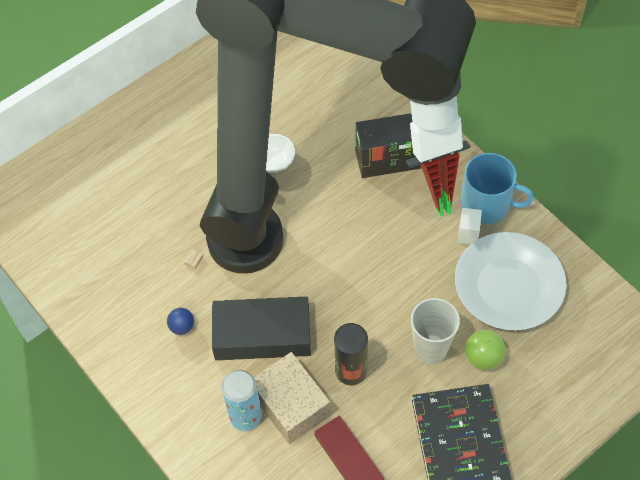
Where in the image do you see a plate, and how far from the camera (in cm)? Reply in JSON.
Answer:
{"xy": [510, 281], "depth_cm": 195.0}

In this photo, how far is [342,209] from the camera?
203.5 cm

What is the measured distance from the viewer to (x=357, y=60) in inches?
86.75

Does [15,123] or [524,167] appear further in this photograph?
[524,167]

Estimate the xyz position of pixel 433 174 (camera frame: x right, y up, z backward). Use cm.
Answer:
(16.6, 9.6, -165.7)

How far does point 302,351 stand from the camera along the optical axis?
6.153ft

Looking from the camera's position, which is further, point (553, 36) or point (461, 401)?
point (553, 36)

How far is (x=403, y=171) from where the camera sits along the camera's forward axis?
6.795ft

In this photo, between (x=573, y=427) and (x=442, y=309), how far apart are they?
0.282 m

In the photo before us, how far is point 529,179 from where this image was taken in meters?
2.780

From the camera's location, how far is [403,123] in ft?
6.606

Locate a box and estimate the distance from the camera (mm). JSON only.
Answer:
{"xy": [291, 398], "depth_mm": 1792}

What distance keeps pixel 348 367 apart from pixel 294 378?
0.089 metres

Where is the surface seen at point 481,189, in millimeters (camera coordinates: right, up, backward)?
(292, 91, -2044)

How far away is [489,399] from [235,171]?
54.8cm

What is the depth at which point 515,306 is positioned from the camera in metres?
1.926

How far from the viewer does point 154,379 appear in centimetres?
188.0

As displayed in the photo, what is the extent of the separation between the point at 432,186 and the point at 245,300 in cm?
41.3

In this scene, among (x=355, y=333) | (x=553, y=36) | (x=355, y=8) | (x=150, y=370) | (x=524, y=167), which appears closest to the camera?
(x=355, y=8)
